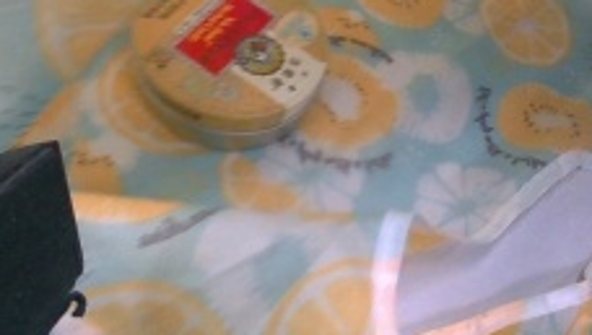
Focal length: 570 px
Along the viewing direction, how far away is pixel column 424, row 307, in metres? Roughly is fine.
0.19 m.
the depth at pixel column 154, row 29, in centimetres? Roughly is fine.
20 cm.
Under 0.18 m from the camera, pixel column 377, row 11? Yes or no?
No.
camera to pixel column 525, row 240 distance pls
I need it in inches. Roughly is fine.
9 in.
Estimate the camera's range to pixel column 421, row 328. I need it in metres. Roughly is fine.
0.19 m.
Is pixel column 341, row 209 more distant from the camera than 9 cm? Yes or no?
Yes.
